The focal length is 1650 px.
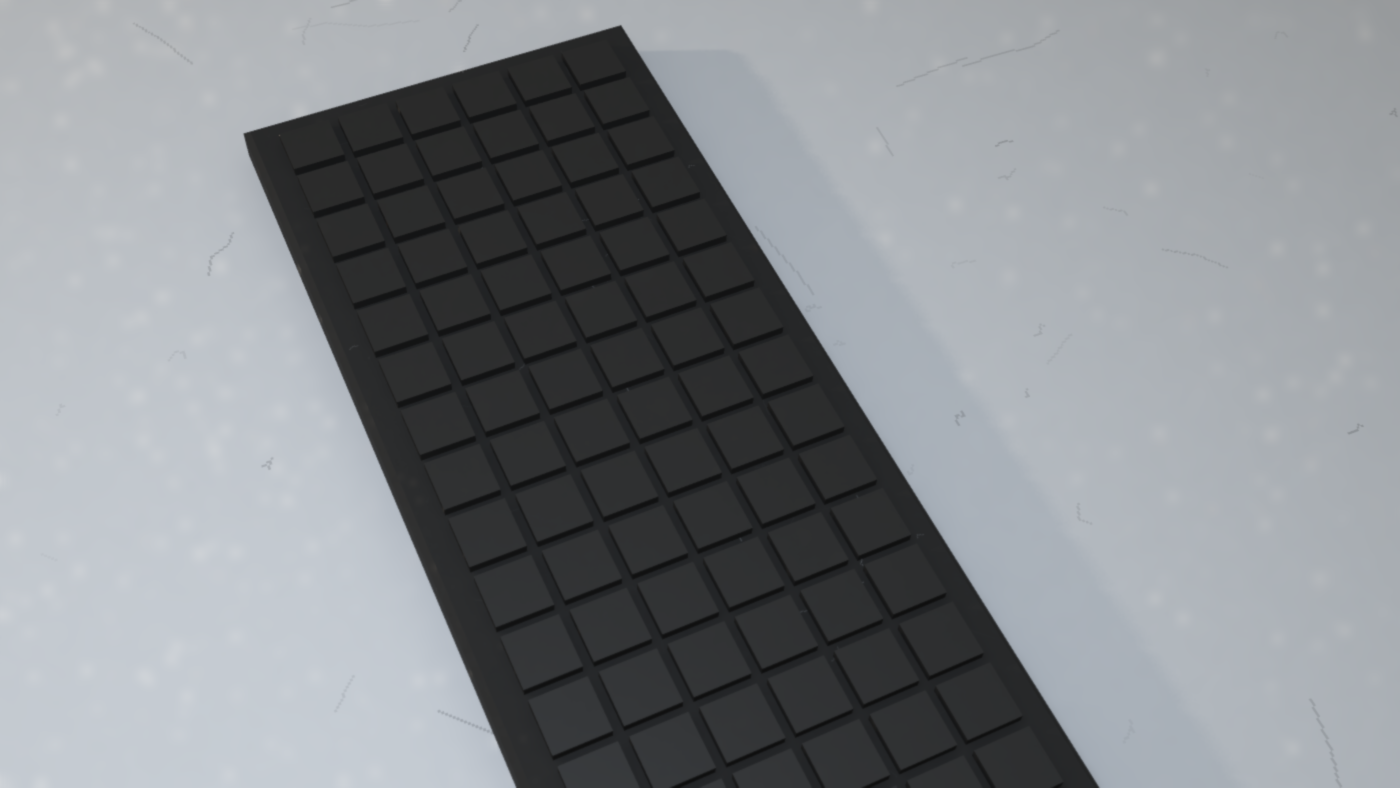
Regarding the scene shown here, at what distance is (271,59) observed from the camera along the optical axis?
55.8 centimetres

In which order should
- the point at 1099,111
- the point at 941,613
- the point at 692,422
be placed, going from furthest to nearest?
the point at 1099,111 → the point at 692,422 → the point at 941,613

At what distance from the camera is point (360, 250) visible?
1.612ft

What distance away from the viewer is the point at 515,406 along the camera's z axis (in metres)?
0.460

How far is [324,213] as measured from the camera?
1.642 feet

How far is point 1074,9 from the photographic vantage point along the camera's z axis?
59.0 cm

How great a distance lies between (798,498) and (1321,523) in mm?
152

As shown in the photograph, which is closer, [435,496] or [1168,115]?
[435,496]

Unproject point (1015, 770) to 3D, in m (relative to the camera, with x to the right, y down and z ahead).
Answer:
(0.077, 0.092, 0.405)

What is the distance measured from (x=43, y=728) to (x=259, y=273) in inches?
6.01

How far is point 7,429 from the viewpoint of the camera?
1.538ft

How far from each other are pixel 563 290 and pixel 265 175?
104mm

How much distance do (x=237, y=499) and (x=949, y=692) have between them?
0.660ft

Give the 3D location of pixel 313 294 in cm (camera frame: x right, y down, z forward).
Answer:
(-11.3, -2.9, 48.6)

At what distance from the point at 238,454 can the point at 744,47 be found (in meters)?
0.225

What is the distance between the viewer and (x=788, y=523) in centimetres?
44.6

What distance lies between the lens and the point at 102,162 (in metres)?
0.528

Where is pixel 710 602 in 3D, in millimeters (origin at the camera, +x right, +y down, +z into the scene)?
(3, 54, 428)

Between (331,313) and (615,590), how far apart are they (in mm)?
123

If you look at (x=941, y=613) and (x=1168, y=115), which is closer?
(x=941, y=613)

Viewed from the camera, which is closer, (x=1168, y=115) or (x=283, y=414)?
(x=283, y=414)

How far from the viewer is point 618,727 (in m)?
0.410

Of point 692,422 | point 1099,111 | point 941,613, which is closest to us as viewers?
point 941,613
